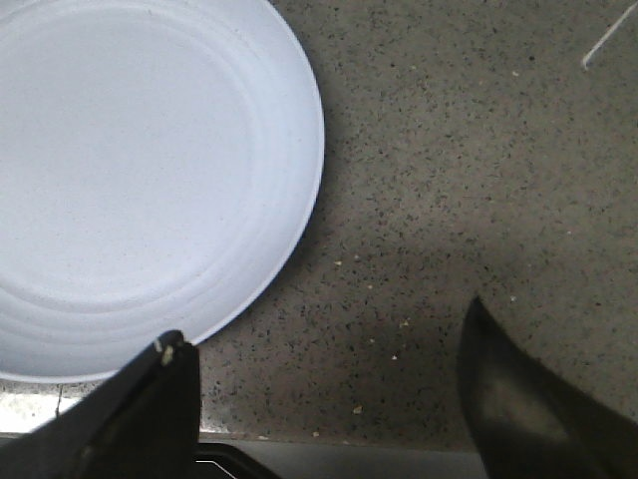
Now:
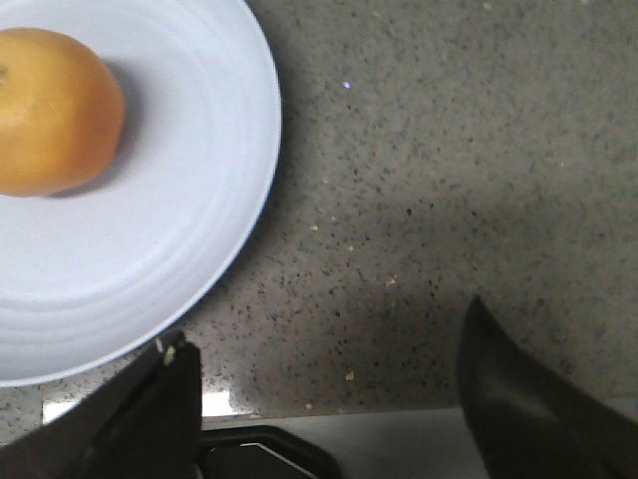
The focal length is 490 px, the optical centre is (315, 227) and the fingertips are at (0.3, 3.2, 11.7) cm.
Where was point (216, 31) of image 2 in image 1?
[266, 65]
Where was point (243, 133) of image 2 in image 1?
[282, 164]
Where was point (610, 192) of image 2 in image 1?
[610, 264]
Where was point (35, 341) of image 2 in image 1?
[61, 341]
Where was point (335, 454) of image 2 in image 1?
out of view
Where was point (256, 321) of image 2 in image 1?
[274, 346]
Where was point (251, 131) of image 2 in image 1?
[291, 163]
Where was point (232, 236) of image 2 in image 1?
[265, 263]
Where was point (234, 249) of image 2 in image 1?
[270, 276]
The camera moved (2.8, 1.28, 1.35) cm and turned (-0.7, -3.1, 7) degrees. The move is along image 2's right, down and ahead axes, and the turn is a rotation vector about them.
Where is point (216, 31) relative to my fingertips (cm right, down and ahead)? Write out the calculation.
Same point in image 1: (266, 65)
Lens distortion: small
Without the rotation = (266, 65) rotated by (0.7, 3.1, -7) degrees = (273, 65)
Shift in x = 273 - 216 = 57 px
Pixels from centre = 273 - 315 = -42 px
Depth = (focal length * move right - pixels from centre * move ahead) / shift = (490 * 2.8 - (-42) * 1.35) / 57 = (1372 - (-56.7)) / 57 = 1428.7 / 57 = 25.1 cm
Right of the camera = (x - centre x) * depth / focal length = (216 - 315) * 25.1 / 490 = -5.1 cm
Down from the camera = (y - centre y) * depth / focal length = (31 - 227) * 25.1 / 490 = -10.0 cm
Offset = (right, down, depth) - fingertips = (-5.1, -10.0, 25.1) - (0.3, 3.2, 11.7) = (-5.4, -13.2, 13.4) cm
Is that point where the fingertips would close? no
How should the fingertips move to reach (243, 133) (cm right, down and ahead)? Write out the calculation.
Same point in image 1: (282, 164)
Lens distortion: small
Without the rotation = (282, 164) rotated by (0.7, 3.1, -7) degrees = (301, 161)
Shift in x = 301 - 243 = 58 px
Pixels from centre = 301 - 315 = -14 px
Depth = (focal length * move right - pixels from centre * move ahead) / shift = (490 * 2.8 - (-14) * 1.35) / 58 = (1372 - (-18.9)) / 58 = 1390.9 / 58 = 24.0 cm
Right of the camera = (x - centre x) * depth / focal length = (243 - 315) * 24.0 / 490 = -3.5 cm
Down from the camera = (y - centre y) * depth / focal length = (133 - 227) * 24.0 / 490 = -4.6 cm
Offset = (right, down, depth) - fingertips = (-3.5, -4.6, 24.0) - (0.3, 3.2, 11.7) = (-3.8, -7.8, 12.3) cm
Is that point where the fingertips would close? no
